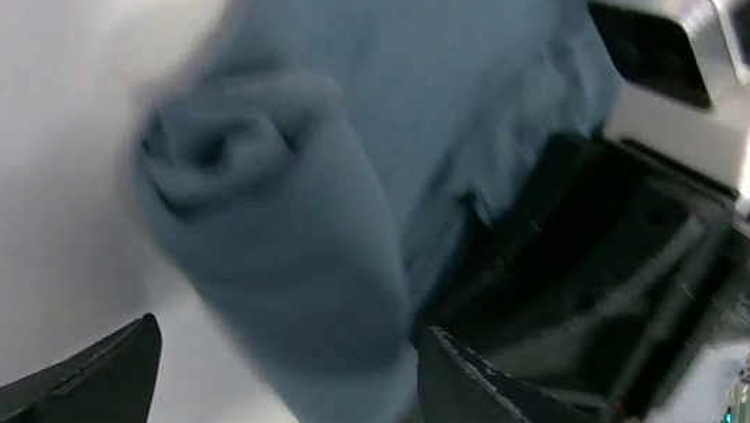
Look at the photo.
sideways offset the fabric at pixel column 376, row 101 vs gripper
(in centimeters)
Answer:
2.6 centimeters to the right, approximately.
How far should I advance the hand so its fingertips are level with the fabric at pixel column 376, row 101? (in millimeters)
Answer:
74 millimeters forward.
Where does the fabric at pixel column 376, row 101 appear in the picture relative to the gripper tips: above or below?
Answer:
In the picture, the fabric at pixel column 376, row 101 is above the gripper tips.
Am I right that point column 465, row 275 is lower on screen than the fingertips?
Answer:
No.
